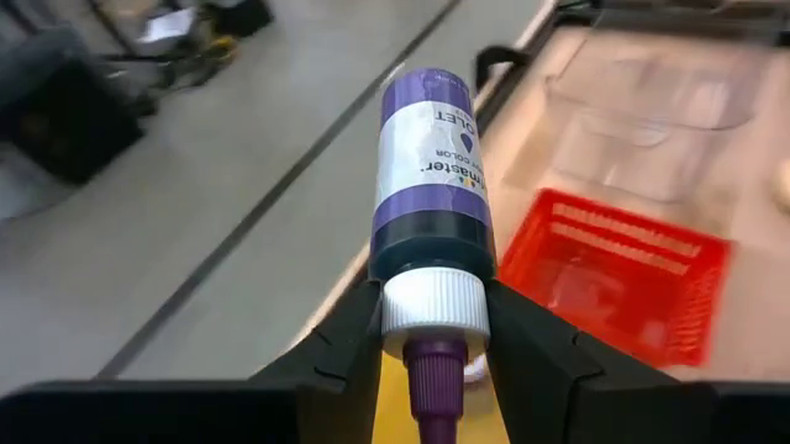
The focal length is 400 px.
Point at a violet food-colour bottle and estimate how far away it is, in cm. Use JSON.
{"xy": [432, 239], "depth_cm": 9.8}
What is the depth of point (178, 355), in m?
1.37
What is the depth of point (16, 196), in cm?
213.6
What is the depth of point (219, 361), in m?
1.32
